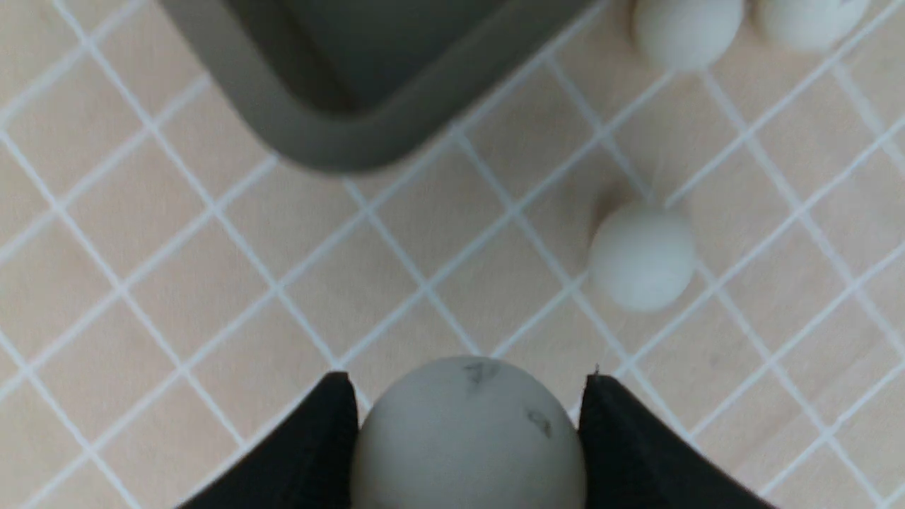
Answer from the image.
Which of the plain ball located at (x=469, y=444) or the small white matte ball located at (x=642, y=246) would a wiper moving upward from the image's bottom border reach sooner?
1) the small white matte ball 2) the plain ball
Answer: 2
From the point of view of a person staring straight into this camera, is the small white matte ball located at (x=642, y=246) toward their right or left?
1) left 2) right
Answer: 1
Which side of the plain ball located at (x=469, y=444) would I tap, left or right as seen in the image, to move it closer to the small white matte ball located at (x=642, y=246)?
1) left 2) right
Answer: 1
